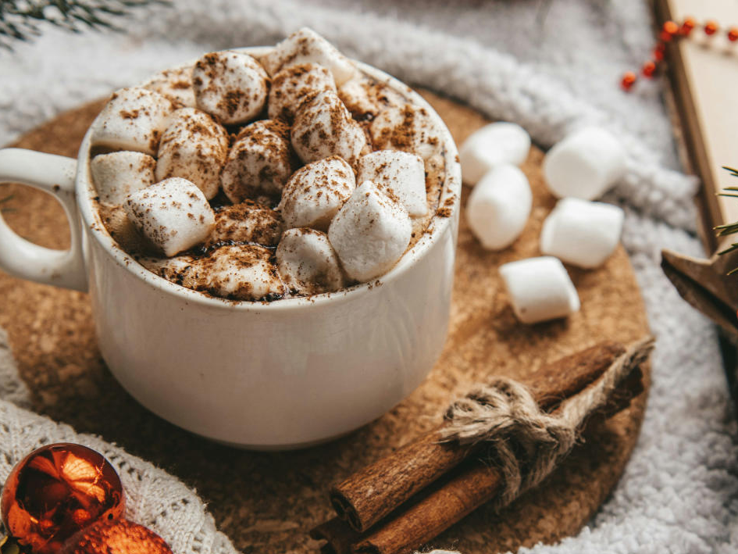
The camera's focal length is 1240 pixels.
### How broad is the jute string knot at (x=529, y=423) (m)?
approx. 0.026 m

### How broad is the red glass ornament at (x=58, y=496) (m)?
approx. 0.027 m

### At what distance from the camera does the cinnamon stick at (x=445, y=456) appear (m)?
approx. 0.310 m

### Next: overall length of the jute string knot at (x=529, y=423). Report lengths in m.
approx. 0.057 m

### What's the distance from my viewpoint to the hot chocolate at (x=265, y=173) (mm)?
approx. 288 mm

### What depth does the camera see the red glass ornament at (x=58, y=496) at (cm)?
approx. 27.1 cm

